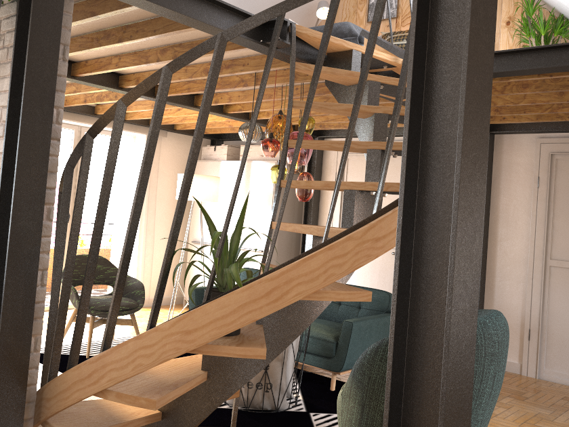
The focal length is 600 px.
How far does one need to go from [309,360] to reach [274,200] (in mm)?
2107

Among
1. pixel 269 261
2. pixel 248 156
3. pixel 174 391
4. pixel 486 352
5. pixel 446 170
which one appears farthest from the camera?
pixel 248 156

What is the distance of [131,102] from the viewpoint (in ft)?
8.08

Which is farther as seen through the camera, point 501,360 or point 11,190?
point 501,360

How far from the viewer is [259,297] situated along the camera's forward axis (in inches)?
87.9

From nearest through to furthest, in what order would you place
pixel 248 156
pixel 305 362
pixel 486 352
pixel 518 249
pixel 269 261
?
1. pixel 269 261
2. pixel 486 352
3. pixel 305 362
4. pixel 518 249
5. pixel 248 156

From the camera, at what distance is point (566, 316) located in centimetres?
554

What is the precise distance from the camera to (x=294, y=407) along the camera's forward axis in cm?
438

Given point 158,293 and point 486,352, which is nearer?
point 158,293

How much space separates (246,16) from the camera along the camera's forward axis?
3401mm

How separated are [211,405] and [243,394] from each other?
1546 millimetres

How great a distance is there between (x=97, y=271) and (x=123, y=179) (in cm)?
197

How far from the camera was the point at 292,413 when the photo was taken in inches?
167

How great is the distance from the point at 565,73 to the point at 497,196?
8.24 ft

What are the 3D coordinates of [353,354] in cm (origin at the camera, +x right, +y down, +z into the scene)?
(55, 111, 478)

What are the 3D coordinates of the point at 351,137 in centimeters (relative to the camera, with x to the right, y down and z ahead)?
(26, -30, 235)

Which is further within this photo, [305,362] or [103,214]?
[305,362]

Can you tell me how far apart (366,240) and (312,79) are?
666 mm

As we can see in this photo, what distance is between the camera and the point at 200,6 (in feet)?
10.4

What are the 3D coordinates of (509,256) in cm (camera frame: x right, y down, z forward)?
(224, 43, 593)

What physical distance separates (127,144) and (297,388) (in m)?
4.18

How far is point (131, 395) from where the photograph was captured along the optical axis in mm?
2344

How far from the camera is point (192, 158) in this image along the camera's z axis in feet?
7.64
